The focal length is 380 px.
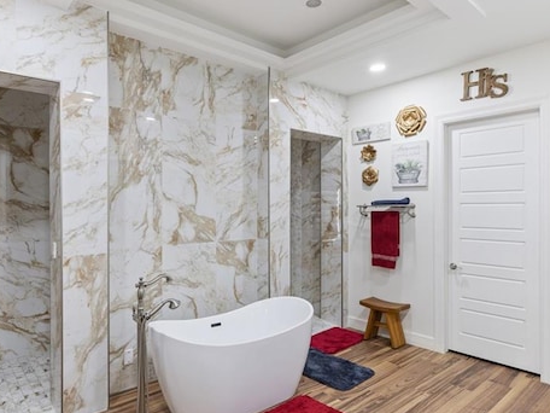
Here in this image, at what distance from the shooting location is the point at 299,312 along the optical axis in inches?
125

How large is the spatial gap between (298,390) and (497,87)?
2.96 meters

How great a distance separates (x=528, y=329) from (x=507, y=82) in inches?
80.1

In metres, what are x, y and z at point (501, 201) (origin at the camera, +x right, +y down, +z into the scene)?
(1.91, -0.05, 3.45)

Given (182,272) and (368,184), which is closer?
(182,272)

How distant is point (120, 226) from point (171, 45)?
150cm

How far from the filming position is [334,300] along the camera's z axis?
4571mm

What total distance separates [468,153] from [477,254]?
91 cm

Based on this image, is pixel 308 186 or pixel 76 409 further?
pixel 308 186

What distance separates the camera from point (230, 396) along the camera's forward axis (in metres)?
2.32

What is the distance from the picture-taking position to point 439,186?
12.3 feet

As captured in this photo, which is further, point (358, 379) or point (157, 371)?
point (358, 379)

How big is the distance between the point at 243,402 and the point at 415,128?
2.96 m

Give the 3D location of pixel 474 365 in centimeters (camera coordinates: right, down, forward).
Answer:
(172, 138, 349)

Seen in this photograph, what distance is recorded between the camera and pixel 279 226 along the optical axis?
3.77 meters

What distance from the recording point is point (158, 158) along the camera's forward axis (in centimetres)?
303

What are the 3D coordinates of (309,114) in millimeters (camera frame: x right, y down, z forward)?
(346, -972, 4048)

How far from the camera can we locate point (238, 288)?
3.60 metres

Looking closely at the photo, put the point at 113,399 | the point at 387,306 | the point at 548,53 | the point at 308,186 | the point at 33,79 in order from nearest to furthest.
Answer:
the point at 33,79
the point at 113,399
the point at 548,53
the point at 387,306
the point at 308,186

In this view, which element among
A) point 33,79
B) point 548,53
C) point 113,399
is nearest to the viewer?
point 33,79

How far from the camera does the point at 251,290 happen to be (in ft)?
12.2

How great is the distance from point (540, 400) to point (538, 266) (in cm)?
99

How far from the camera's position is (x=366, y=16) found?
3111 millimetres
